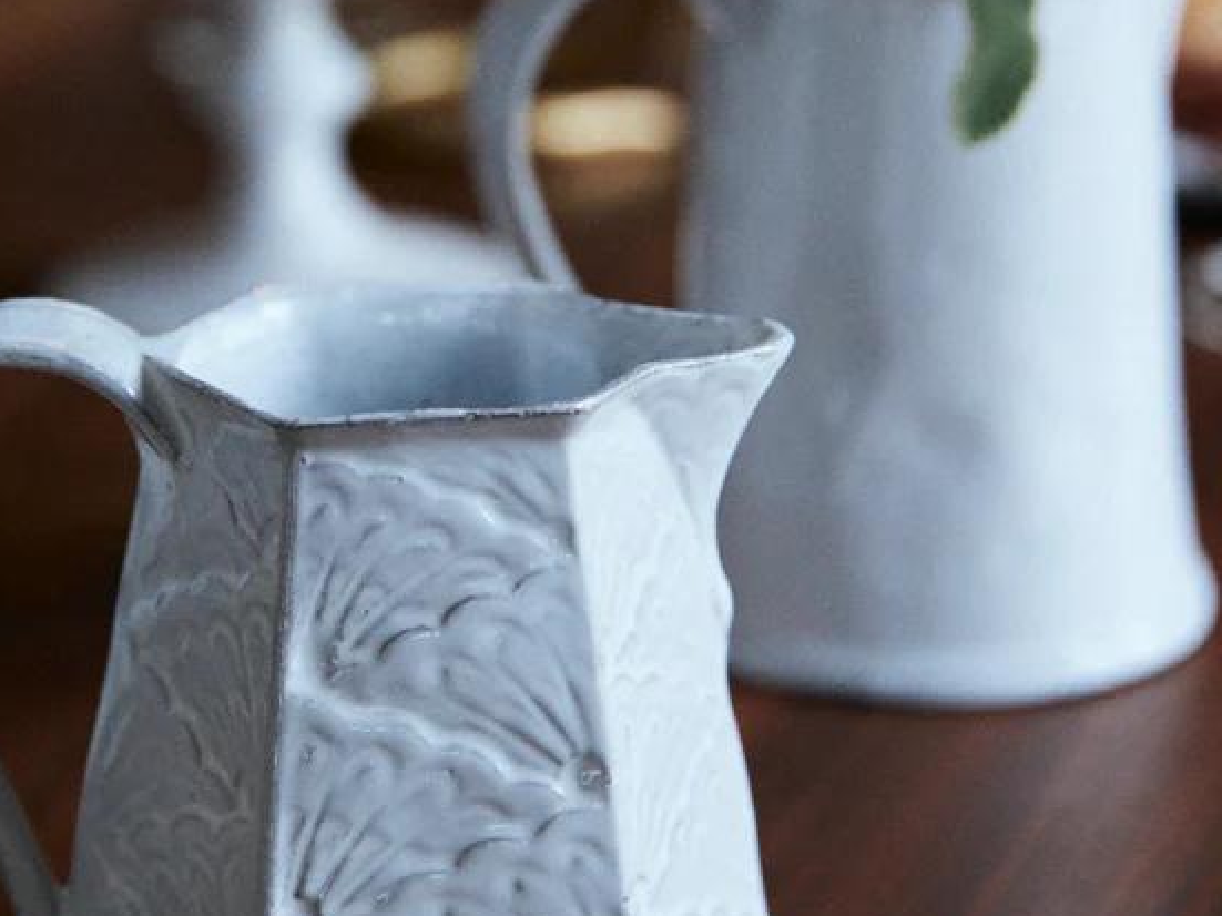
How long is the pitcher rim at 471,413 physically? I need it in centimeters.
9.1
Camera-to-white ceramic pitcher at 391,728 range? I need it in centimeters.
62.3
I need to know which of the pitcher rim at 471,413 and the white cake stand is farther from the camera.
white cake stand
